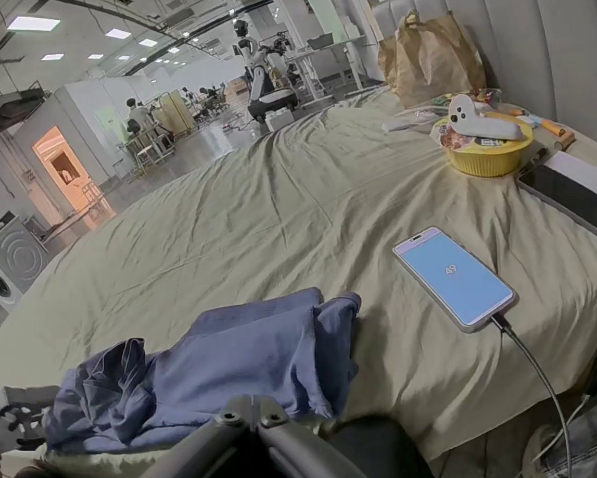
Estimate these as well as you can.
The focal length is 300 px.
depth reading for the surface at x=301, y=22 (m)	4.6
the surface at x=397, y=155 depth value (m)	0.6
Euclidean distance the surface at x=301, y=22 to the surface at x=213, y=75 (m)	2.8
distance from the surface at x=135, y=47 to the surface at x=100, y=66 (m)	1.0
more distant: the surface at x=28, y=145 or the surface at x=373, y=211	surface at x=28, y=145
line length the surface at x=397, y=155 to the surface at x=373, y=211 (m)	0.2
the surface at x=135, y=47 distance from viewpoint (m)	5.6
